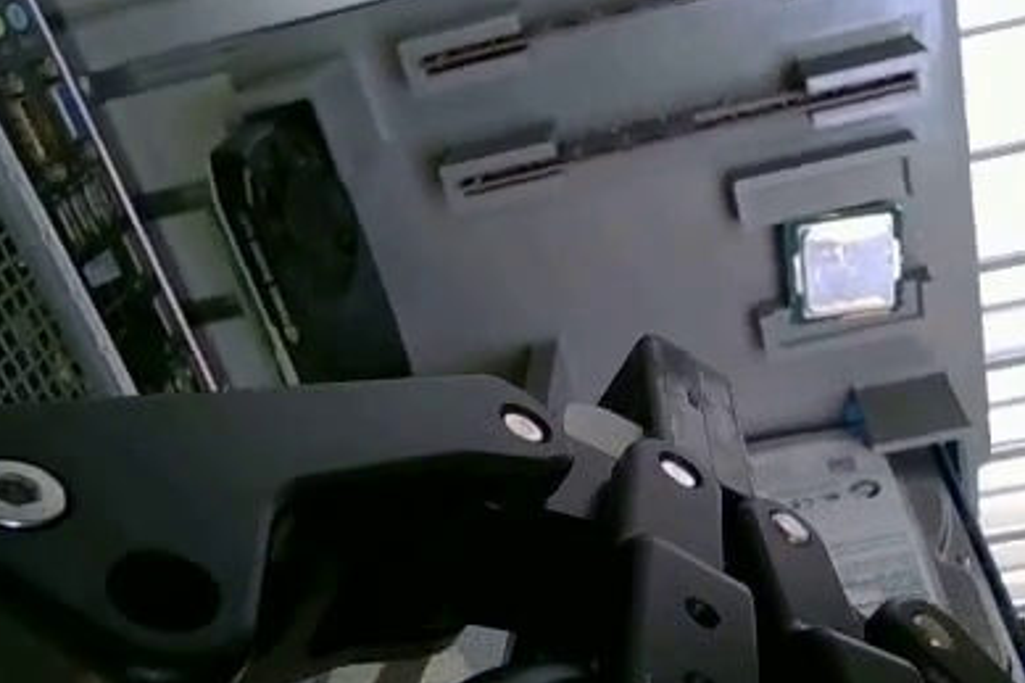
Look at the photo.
How far away does the processor chip sit from the point where this was shot? Report lengths in cm. Number only.
33.2
How wide should I open the fingers to get around the processor chip? Report lengths in cm. Number only.
3.4
